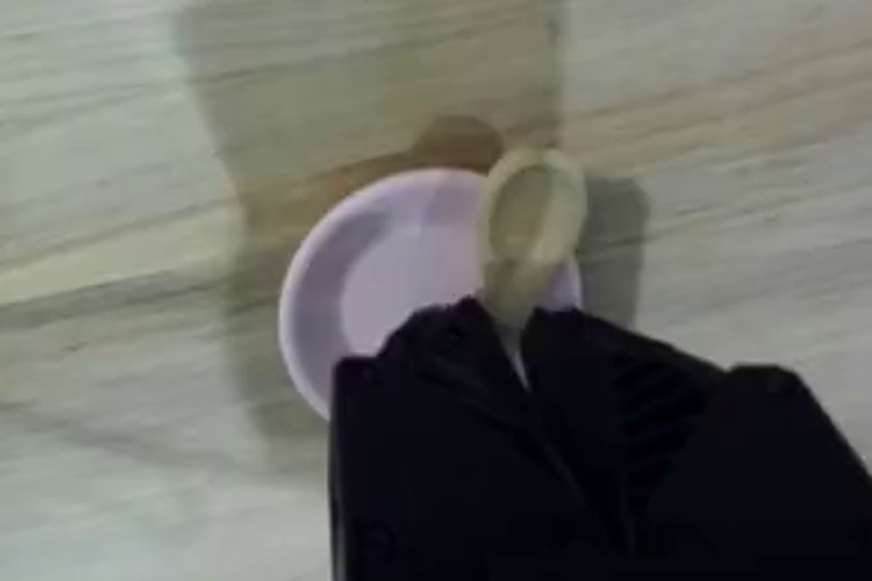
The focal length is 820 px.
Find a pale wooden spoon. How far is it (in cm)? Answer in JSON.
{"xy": [527, 238], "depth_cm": 20.3}
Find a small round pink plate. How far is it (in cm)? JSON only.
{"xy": [362, 292], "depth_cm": 21.2}
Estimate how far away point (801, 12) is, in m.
0.202
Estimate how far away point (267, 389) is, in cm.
23.0
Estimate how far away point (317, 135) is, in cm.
20.4
